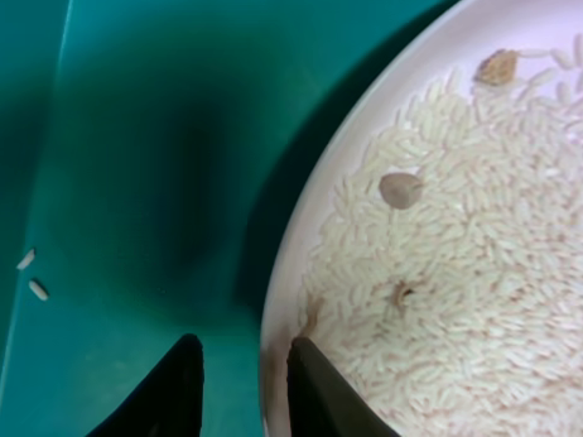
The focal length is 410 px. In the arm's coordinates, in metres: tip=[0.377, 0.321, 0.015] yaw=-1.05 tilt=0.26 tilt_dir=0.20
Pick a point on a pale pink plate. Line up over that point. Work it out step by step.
Pale pink plate: pixel (482, 18)
Where the gripper would land: (238, 326)
Error right in the image: about 0.052 m
Error up in the image: about 0.077 m
Image right, in the arm's axes = (cos(yaw), sin(yaw)) = (cos(-1.05), sin(-1.05)) = (0.498, -0.867)
Image up, in the arm's axes = (-sin(yaw), cos(yaw)) = (0.867, 0.498)
Move = error right * image right + error up * image up = 0.052 * (0.498, -0.867) + 0.077 * (0.867, 0.498) = (0.093, -0.007) m
Target = tip + move = (0.377, 0.321) + (0.093, -0.007) = (0.470, 0.314) m
Length of the move = sqrt(0.093^2 + (-0.007)^2) = 0.093 m
Lined up before moving (within 0.02 m)? 0.093 >= 0.02, so no
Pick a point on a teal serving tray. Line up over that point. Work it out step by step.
Teal serving tray: pixel (96, 133)
Where the gripper would land: (238, 326)
Error right in the image: about -0.037 m
Error up in the image: about 0.051 m
Image right, in the arm's axes = (cos(yaw), sin(yaw)) = (cos(-1.05), sin(-1.05)) = (0.498, -0.867)
Image up, in the arm's axes = (-sin(yaw), cos(yaw)) = (0.867, 0.498)
Move = error right * image right + error up * image up = -0.037 * (0.498, -0.867) + 0.051 * (0.867, 0.498) = (0.026, 0.057) m
Target = tip + move = (0.377, 0.321) + (0.026, 0.057) = (0.403, 0.378) m
Length of the move = sqrt(0.026^2 + 0.057^2) = 0.063 m
Lined up before moving (within 0.02 m)? 0.063 >= 0.02, so no
